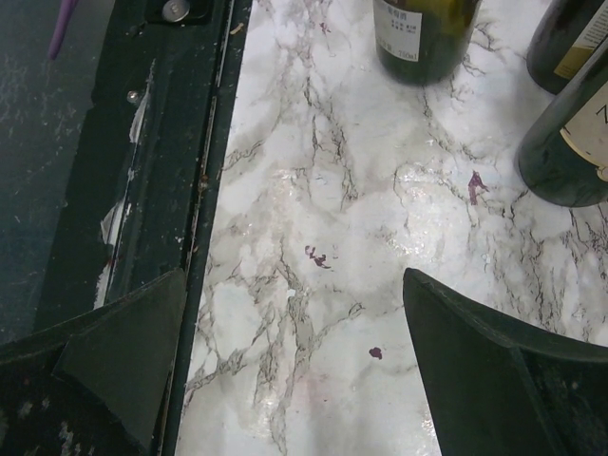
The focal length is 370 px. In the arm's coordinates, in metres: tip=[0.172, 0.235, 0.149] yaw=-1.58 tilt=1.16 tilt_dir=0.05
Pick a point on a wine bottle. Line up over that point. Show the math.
Wine bottle: pixel (562, 154)
Spot straight below the gripper: (323, 308)
Error right in the picture ≈ 0.155 m
Error up in the picture ≈ 0.084 m
Picture right, in the arm's axes = (cos(yaw), sin(yaw)) = (cos(-1.58), sin(-1.58)) = (-0.009, -1.000)
Picture up, in the arm's axes = (-sin(yaw), cos(yaw)) = (1.000, -0.009)
Move = error right * picture right + error up * picture up = 0.155 * (-0.009, -1.000) + 0.084 * (1.000, -0.009) = (0.083, -0.156) m
Goal = tip + move = (0.172, 0.235) + (0.083, -0.156) = (0.255, 0.079) m
Length of the move = sqrt(0.083^2 + (-0.156)^2) = 0.177 m
Already lined up (within 0.02 m)? 0.177 >= 0.02, so no
